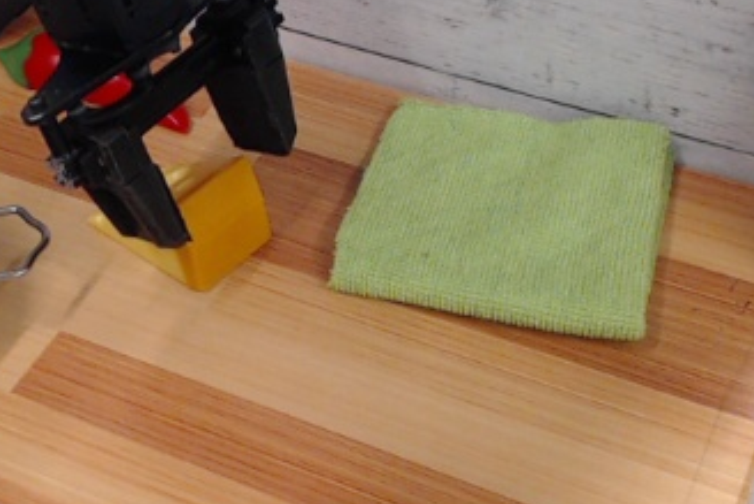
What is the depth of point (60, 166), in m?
0.434
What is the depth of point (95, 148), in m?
0.433
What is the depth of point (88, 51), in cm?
44.5
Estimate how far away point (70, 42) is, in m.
0.455
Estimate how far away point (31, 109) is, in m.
0.425
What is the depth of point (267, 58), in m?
0.469
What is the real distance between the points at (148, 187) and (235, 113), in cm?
6.3
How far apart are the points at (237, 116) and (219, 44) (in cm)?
3.4
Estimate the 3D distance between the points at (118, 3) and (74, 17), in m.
0.024
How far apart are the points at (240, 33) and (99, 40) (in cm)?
4.8
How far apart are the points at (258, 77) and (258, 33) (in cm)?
1.5
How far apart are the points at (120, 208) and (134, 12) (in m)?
0.070
